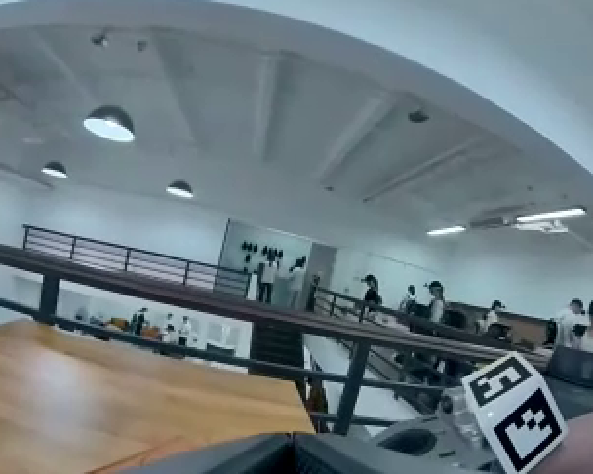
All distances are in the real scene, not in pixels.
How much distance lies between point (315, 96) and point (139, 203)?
4.232 m

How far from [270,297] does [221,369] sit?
5.288m

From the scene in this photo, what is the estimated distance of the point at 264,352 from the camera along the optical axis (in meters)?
4.415

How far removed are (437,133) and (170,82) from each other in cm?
387.0

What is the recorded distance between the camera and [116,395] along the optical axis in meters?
0.561

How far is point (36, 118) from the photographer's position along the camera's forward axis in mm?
4278

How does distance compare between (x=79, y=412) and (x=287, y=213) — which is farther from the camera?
(x=287, y=213)

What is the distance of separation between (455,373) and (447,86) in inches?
101.07

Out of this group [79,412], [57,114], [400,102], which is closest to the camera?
[79,412]

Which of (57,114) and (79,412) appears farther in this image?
(57,114)

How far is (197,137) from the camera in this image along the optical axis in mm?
5661

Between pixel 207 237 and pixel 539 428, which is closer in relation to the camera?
pixel 539 428

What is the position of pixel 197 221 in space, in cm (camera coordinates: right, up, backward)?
(-209.0, 36.7, -615.0)

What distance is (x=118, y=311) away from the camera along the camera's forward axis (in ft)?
15.753

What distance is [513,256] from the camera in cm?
502.6

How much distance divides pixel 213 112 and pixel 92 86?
207.4cm

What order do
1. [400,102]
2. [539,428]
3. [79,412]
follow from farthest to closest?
1. [400,102]
2. [79,412]
3. [539,428]

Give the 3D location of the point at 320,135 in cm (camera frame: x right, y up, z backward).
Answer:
(42.2, 177.4, -511.9)

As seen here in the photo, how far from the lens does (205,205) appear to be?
6.192 m

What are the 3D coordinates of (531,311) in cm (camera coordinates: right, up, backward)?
(424.3, -117.0, -437.6)

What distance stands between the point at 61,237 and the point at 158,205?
2418 mm

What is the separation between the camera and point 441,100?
1.435 metres

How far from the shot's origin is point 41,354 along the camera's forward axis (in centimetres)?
61.7
